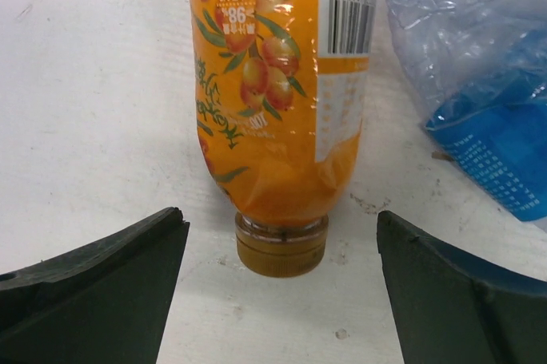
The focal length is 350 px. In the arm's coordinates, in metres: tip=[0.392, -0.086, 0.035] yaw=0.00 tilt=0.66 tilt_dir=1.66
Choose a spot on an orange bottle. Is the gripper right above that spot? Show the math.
Orange bottle: pixel (281, 33)
Where the gripper would land: (278, 215)
Offset right in the picture ≈ 0.006 m
Offset up in the picture ≈ 0.067 m
Picture right, in the arm's axes = (cos(yaw), sin(yaw)) = (cos(0.00), sin(0.00)) = (1.000, 0.000)
Picture up, in the arm's axes = (-sin(yaw), cos(yaw)) = (0.000, 1.000)
Move = offset right × picture right + offset up × picture up = 0.006 × (1.000, 0.000) + 0.067 × (0.000, 1.000) = (0.006, 0.067) m
Target = tip + move = (0.392, -0.086) + (0.006, 0.067) = (0.398, -0.019) m
Distance to move = √(0.006² + 0.067²) = 0.067 m
Lined up (within 0.02 m)? 0.067 ≥ 0.02, so no
